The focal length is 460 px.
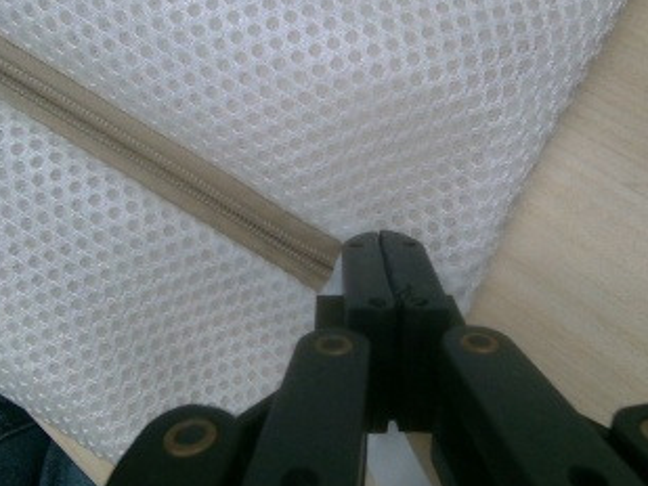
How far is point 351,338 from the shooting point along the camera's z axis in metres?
0.070

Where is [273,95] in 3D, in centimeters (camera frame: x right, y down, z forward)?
(-1.3, -3.8, 11.9)

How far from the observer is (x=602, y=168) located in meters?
0.103

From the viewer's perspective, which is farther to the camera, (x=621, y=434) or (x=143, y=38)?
(x=143, y=38)

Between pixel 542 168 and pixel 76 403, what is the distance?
13.4 cm

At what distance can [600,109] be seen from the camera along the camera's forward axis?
10.4 cm

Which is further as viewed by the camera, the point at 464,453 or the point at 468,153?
the point at 468,153

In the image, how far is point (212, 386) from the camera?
0.386 ft

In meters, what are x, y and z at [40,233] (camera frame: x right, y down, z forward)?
(-0.078, -0.003, 0.127)

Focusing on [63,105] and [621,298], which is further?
[63,105]

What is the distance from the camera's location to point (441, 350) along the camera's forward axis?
2.61 inches

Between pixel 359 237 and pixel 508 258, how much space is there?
0.038m

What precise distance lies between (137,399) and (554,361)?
0.103 metres

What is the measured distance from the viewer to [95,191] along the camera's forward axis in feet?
0.407

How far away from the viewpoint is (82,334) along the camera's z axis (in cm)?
12.4

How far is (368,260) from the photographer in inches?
3.47

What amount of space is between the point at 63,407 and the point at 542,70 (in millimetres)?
154

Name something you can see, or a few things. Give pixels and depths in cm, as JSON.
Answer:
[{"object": "zipper", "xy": [135, 147], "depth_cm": 12.6}]
